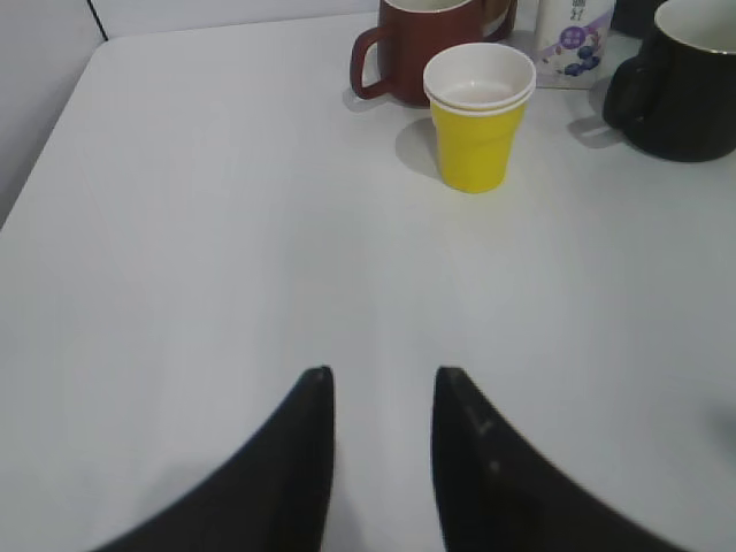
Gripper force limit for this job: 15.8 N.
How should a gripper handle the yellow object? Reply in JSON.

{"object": "yellow cup", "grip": "gentle, around the sides", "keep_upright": true, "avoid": "squeezing hard"}

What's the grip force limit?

15.8 N

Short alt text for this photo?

Cups and mugs on a white table

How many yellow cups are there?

One

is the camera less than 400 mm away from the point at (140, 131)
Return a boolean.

False

